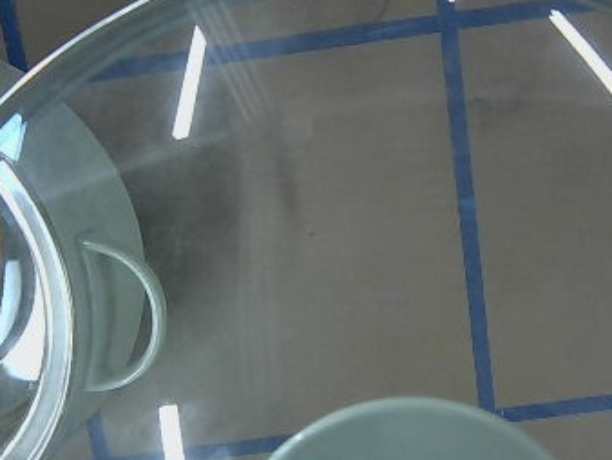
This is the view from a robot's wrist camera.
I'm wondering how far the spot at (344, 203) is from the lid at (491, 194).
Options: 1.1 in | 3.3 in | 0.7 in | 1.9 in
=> 3.3 in
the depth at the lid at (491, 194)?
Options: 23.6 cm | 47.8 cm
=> 47.8 cm
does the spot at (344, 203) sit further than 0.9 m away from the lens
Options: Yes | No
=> No
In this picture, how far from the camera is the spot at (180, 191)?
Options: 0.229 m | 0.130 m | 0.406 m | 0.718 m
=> 0.406 m
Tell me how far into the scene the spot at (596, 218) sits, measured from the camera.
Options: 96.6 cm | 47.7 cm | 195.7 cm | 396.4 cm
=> 47.7 cm
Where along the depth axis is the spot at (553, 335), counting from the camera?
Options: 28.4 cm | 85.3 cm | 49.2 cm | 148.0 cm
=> 49.2 cm
